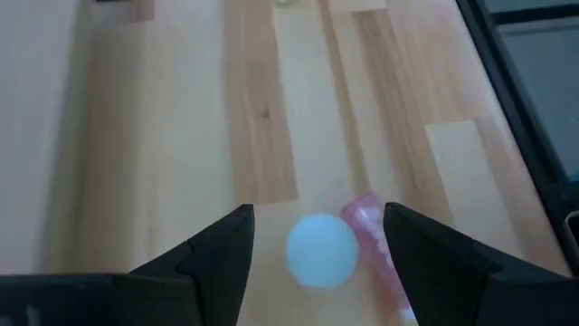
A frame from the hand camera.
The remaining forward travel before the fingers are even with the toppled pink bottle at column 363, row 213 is 4.7 cm.
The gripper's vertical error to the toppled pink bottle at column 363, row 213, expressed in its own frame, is 2.4 cm down.
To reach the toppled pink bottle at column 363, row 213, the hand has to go right.
